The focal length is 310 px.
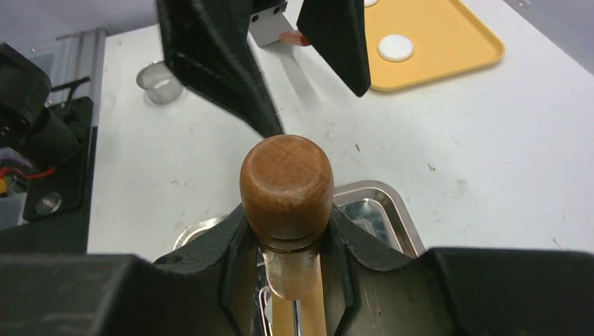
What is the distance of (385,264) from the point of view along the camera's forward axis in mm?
72

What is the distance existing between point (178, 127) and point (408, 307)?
438 mm

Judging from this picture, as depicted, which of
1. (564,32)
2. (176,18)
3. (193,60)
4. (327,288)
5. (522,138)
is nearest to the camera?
(327,288)

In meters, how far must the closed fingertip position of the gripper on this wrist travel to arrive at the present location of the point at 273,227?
0.064

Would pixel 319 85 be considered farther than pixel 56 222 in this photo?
Yes

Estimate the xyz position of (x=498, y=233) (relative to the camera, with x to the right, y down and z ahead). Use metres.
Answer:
(0.217, 0.070, 0.321)

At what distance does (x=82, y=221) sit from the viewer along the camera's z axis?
0.368m

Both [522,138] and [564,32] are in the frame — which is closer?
[522,138]

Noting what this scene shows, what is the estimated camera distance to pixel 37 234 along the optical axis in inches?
14.22

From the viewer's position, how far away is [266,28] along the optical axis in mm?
538

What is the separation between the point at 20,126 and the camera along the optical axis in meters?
0.335

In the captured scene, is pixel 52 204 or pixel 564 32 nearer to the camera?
pixel 52 204

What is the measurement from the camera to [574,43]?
1.529ft

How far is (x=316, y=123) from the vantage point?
419 mm

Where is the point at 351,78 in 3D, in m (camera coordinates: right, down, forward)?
(0.039, -0.062, 0.210)

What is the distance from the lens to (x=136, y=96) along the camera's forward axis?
18.88 inches

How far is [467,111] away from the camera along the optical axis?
408mm

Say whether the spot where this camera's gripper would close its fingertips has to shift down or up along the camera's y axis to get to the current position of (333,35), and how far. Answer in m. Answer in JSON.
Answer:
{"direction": "up", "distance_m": 0.106}

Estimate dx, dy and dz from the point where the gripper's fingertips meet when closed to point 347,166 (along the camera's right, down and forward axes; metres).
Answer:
(0.068, -0.019, 0.230)

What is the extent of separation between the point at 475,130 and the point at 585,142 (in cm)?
12.6

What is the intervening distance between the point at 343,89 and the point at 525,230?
0.282m

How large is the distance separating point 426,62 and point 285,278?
0.440 m

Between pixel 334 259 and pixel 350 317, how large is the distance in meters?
0.023

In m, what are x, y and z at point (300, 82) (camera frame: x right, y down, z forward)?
(0.008, -0.129, 0.463)

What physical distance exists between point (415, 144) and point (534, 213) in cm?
14.7

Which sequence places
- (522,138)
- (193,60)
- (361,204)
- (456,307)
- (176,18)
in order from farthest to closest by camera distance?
1. (522,138)
2. (361,204)
3. (193,60)
4. (176,18)
5. (456,307)

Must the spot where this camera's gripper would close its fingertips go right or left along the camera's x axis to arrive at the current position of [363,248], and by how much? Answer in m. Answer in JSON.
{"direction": "right", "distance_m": 0.022}
